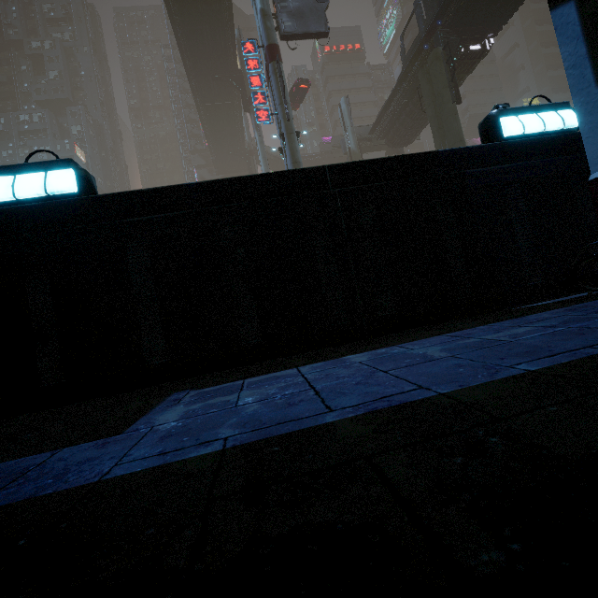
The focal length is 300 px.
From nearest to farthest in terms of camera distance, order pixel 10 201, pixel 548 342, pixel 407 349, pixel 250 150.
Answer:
pixel 548 342, pixel 407 349, pixel 10 201, pixel 250 150

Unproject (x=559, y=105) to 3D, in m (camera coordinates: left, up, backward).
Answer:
(-3.34, 2.49, -3.83)

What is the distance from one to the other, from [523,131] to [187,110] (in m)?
67.3

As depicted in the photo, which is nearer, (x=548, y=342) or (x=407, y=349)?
(x=548, y=342)

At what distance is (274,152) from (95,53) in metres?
45.3

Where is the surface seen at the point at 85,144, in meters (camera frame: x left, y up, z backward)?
(38.43, 27.83, -53.81)

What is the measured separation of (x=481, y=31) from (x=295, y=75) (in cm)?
4889

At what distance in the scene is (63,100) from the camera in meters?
55.8

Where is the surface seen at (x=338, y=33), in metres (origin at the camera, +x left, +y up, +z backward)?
(-7.94, 53.12, -59.75)

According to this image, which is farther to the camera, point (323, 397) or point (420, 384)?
point (323, 397)

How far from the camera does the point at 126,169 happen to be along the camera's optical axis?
65312 millimetres

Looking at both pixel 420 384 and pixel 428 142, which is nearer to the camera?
pixel 420 384

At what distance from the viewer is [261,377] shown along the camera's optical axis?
2279mm

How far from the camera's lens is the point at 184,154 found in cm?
6272

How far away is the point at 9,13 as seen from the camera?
55156mm

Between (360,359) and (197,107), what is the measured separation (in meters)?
47.7

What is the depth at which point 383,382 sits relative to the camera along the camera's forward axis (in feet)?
4.86

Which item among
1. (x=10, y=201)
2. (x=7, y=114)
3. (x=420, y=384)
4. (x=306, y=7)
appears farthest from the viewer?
(x=7, y=114)

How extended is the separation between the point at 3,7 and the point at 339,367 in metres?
93.5

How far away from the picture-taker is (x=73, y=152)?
5331 cm

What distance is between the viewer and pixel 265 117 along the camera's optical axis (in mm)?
17641

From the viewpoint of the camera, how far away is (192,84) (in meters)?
35.8

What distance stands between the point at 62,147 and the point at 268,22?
54.9m
